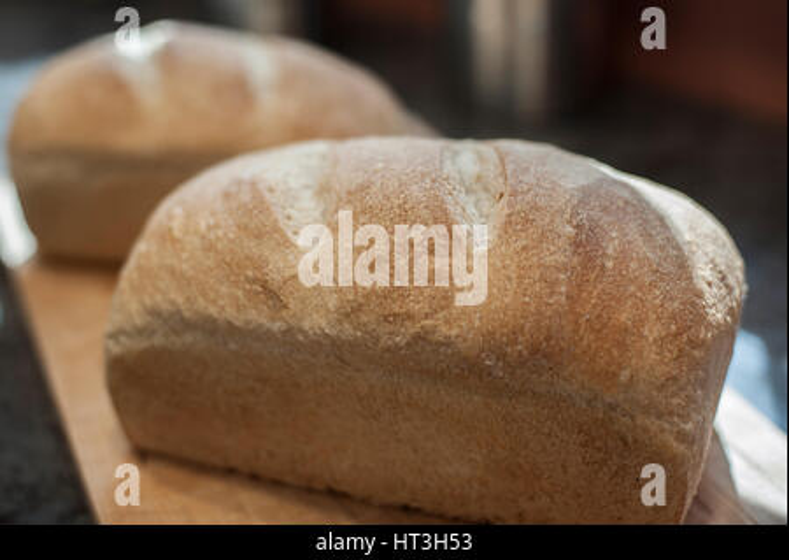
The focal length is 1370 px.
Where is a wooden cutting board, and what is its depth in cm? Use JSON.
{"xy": [176, 481], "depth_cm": 49.0}
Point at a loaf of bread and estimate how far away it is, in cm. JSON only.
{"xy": [426, 358], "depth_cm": 43.1}
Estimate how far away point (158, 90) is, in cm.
60.4
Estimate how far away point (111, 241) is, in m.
0.62
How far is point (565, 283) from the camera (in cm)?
42.3
